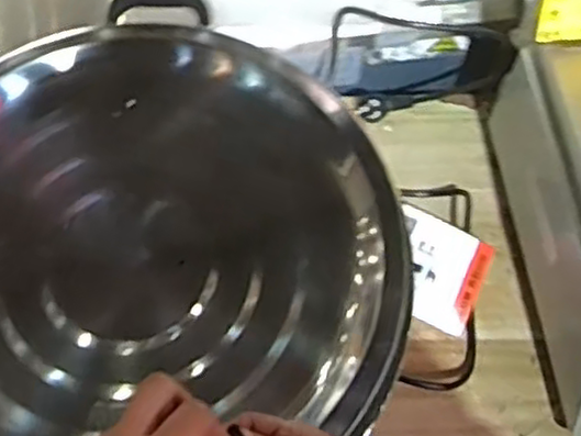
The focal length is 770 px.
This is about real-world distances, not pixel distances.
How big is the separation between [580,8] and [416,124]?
0.256m

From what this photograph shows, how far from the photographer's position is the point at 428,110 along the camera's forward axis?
3.078 ft

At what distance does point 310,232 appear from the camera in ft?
2.024

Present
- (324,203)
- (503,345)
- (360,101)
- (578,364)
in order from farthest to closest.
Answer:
(360,101) > (503,345) > (578,364) > (324,203)

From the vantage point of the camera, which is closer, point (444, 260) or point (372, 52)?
point (444, 260)

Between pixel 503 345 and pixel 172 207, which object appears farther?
pixel 503 345

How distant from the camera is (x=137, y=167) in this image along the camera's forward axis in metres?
0.666

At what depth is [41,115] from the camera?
64.4 cm

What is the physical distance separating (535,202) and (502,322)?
5.18 inches

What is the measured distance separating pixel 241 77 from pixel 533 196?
370 mm

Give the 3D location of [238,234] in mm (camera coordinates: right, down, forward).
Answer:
(-43, 13, 634)

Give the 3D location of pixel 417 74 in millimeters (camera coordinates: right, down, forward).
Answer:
(161, -184, 989)

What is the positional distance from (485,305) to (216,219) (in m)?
0.340

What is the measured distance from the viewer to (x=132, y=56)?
0.669m

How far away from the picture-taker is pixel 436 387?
0.795 m

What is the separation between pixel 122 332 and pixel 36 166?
162 mm

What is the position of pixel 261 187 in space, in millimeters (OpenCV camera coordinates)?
(-25, -26, 642)

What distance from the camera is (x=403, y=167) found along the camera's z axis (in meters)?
0.920

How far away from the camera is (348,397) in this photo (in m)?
0.552

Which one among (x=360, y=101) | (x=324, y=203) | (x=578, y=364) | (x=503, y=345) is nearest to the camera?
(x=324, y=203)

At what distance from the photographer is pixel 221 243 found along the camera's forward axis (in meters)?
0.634

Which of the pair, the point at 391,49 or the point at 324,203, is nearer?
the point at 324,203

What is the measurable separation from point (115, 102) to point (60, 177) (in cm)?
8.5
